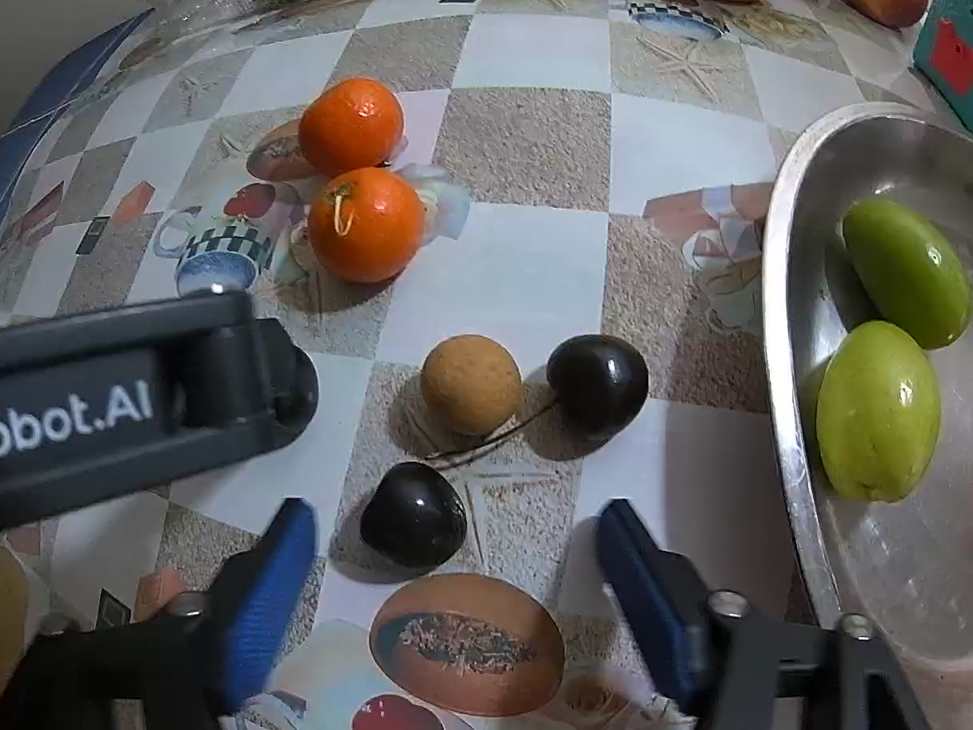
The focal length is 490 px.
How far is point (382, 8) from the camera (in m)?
0.220
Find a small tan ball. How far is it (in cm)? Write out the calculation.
Position in the image: (470, 379)
Opposite edges: (442, 341), (499, 425)
Size in pixels = √((499 - 442)² + (425 - 341)²) = 102 px
Actual size ≈ 2.6 cm
Distance = focal length × actual size / size in pixels = 490 × 2.6 / 102 = 12.5 cm
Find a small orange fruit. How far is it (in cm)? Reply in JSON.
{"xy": [350, 126], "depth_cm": 15.2}
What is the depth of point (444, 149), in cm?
17.4
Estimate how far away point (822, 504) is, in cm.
10.4
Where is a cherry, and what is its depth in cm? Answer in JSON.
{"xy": [390, 723], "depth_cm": 11.3}
